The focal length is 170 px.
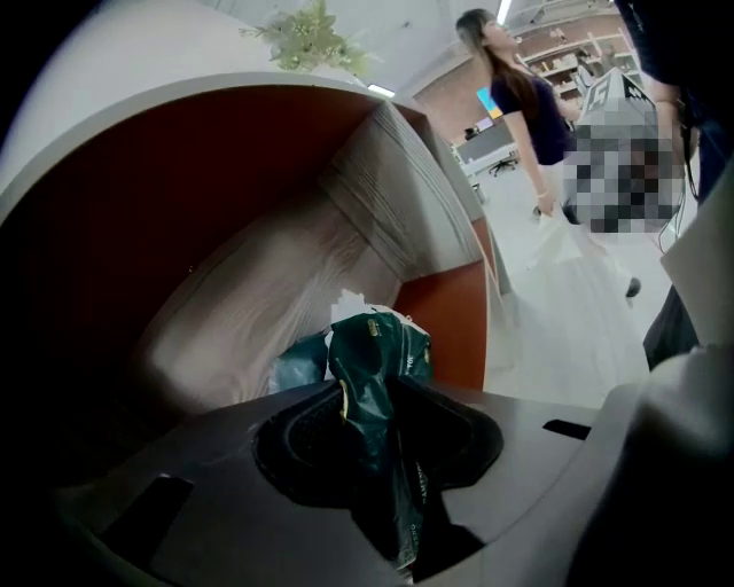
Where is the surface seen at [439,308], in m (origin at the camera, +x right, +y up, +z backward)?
(0.081, -0.018, -0.192)

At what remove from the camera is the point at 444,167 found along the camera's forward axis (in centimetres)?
32.0

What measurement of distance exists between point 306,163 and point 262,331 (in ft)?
0.516

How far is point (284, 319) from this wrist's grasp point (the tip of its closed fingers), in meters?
0.099

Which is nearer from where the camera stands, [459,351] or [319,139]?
[319,139]

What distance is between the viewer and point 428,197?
0.554 feet

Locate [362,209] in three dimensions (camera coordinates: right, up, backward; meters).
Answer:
(-0.008, 0.107, -0.208)

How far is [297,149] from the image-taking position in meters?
0.102

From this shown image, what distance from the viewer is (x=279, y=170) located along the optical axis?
0.358ft

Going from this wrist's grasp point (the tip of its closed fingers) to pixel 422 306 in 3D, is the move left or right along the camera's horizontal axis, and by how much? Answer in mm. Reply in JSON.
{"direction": "right", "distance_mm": 59}

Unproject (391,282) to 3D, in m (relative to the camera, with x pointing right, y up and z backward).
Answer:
(0.034, 0.016, -0.262)

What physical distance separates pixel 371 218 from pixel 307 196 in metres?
0.084

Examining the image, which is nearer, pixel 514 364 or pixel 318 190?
pixel 318 190

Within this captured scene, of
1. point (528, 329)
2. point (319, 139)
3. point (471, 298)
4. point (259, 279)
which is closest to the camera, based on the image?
point (319, 139)

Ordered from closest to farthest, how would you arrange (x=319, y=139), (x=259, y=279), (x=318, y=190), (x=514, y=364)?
(x=319, y=139) < (x=259, y=279) < (x=318, y=190) < (x=514, y=364)

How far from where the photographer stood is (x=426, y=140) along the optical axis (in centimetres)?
28.8

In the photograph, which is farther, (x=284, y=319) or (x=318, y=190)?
(x=318, y=190)

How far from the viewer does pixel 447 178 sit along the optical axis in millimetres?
334

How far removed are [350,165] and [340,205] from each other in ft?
0.185

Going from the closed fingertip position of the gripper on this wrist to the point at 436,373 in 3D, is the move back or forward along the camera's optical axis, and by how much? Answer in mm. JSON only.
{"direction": "forward", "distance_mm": 33}

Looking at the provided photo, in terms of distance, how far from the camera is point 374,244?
0.804ft

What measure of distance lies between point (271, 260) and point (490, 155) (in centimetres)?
275.5

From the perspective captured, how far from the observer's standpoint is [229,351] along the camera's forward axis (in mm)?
112

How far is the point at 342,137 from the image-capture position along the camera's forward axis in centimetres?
13.1

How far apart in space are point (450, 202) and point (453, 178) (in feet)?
0.841

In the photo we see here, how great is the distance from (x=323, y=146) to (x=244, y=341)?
0.182 meters

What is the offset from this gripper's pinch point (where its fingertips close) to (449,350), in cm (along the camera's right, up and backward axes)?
(6.6, 0.0, -4.0)
